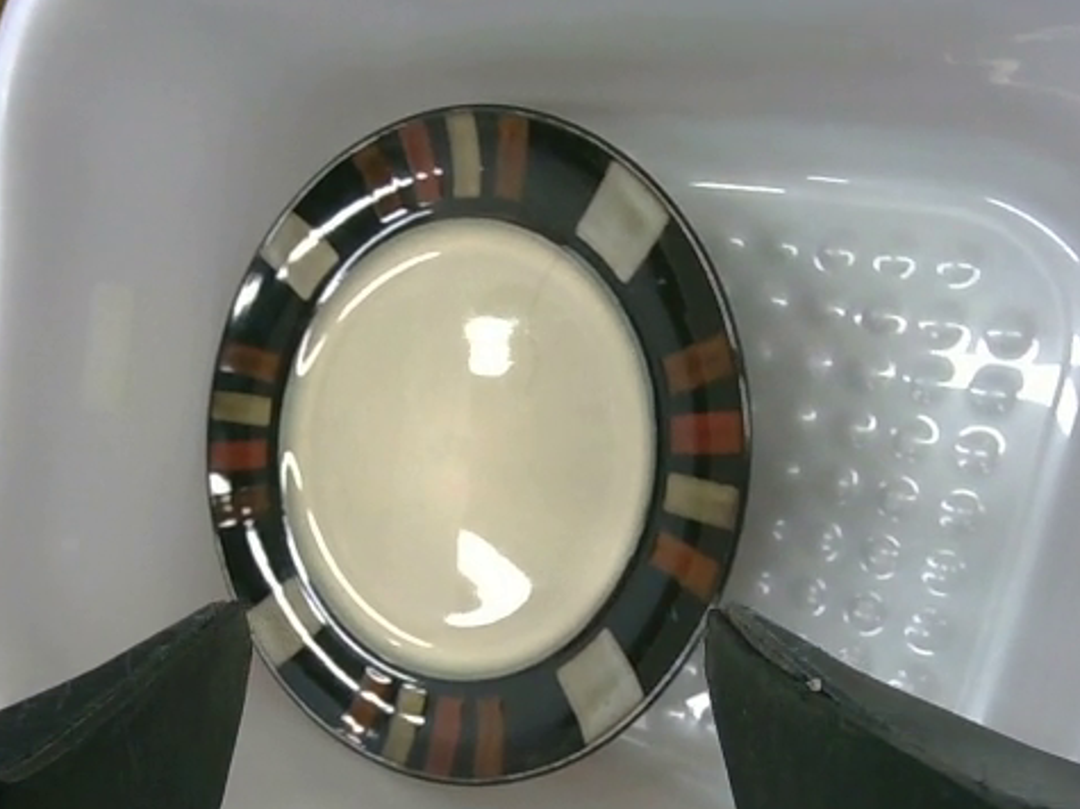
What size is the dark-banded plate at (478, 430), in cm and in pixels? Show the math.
Actual size ≈ 21.6 cm
Opposite edges: (478, 107), (478, 780)
Size in pixels = 780 - 107 = 673 px
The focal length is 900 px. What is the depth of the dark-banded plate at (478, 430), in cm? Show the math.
Distance = focal length · actual size / size in pixels = 900 · 21.6 / 673 = 28.9 cm
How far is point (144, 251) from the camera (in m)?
0.32
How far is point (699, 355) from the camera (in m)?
0.25
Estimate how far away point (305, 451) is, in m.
0.35
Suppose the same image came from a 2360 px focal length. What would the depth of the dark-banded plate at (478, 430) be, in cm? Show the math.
Distance = focal length · actual size / size in pixels = 2360 · 21.6 / 673 = 75.7 cm
